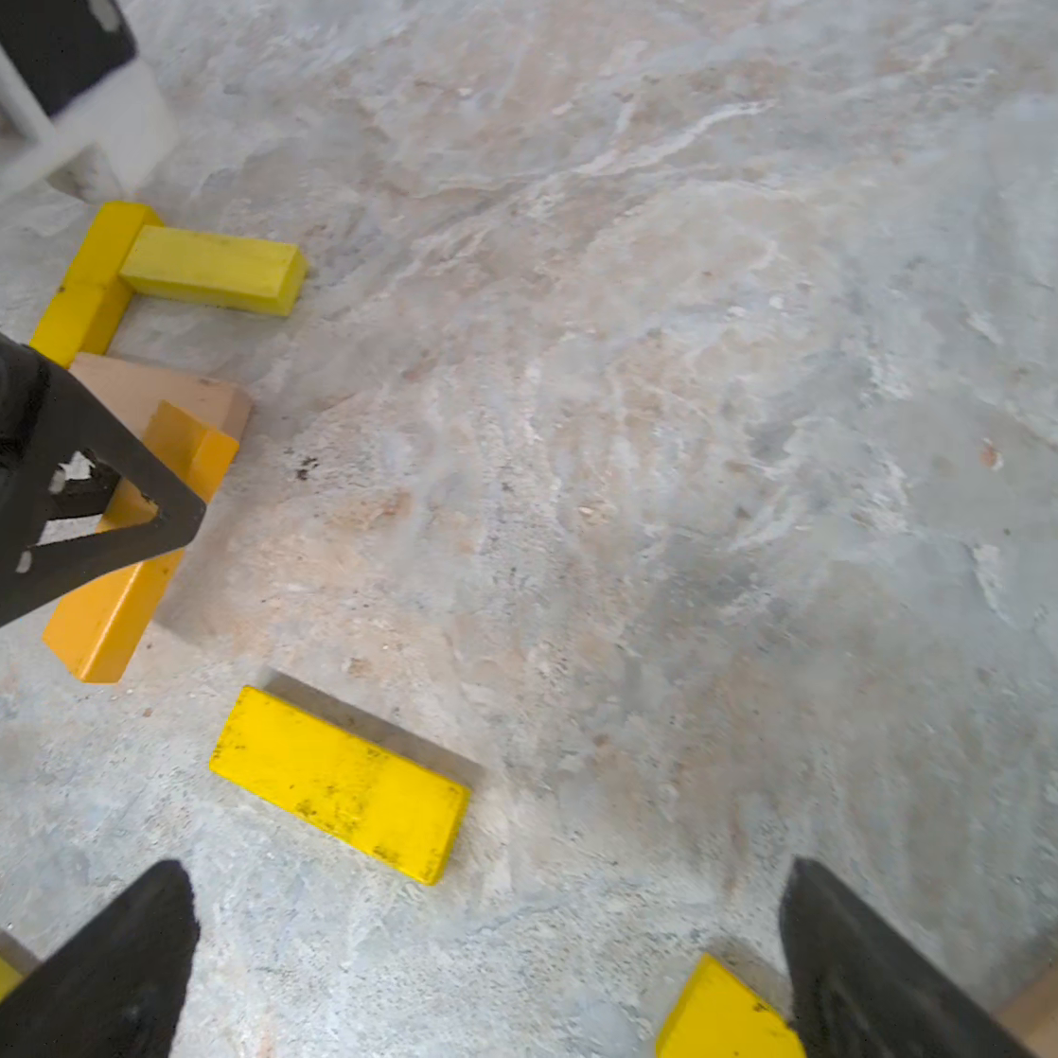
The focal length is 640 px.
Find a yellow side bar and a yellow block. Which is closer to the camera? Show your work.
Yellow side bar: at (179, 263), depth ≈ 31.4 cm
Yellow block: at (287, 756), depth ≈ 22.7 cm
Comparison: 22.7 < 31.4
Closer: yellow block
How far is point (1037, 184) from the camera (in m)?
0.260
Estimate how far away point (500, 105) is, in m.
0.329
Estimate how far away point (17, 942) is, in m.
0.238
